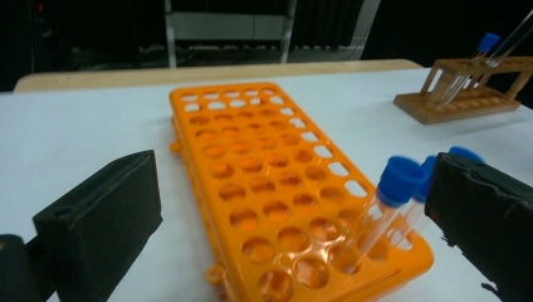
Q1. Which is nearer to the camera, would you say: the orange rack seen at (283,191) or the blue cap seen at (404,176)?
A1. Of the orange rack seen at (283,191) and the blue cap seen at (404,176), the camera is closer to the blue cap.

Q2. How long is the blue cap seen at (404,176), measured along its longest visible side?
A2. Judging from the image, the blue cap seen at (404,176) is about 2.1 centimeters long.

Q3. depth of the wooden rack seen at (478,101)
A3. In this image, the depth of the wooden rack seen at (478,101) is roughly 46.0 centimeters.

